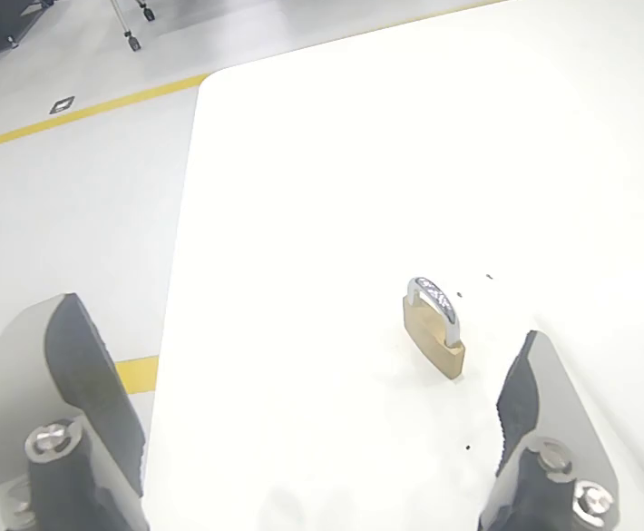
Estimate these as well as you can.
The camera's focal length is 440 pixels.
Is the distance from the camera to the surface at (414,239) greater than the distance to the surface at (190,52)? no
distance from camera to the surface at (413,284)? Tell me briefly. Estimated at 21.8 cm.
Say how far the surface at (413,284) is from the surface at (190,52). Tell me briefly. Roughly 223.1 cm.
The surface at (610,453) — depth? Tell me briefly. 19.4 cm or so.
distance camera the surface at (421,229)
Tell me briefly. About 30.1 cm from the camera.
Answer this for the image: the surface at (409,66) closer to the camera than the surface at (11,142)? yes
